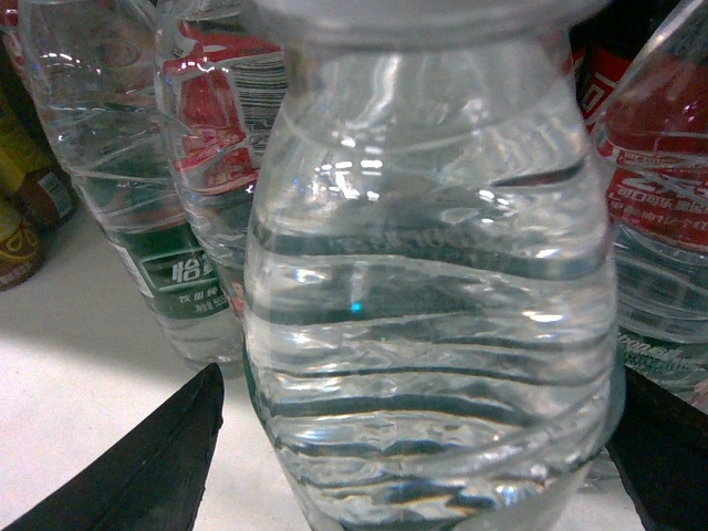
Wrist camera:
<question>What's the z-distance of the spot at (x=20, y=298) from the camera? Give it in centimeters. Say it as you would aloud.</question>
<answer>thirty-three centimetres</answer>
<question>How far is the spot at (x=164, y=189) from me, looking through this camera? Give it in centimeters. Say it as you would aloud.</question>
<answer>eighteen centimetres</answer>
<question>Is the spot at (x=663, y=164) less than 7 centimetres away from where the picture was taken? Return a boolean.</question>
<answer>false</answer>
